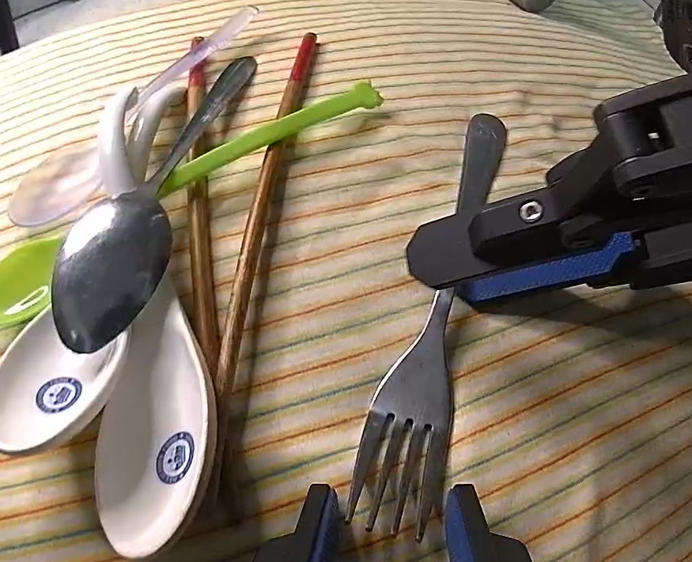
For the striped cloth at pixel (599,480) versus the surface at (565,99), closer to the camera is the striped cloth at pixel (599,480).
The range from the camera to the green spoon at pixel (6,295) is twelve centimetres.
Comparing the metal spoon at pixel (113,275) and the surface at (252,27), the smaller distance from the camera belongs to the metal spoon at pixel (113,275).
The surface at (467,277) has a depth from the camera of fourteen centimetres.
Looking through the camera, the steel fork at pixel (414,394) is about thirteen centimetres away.
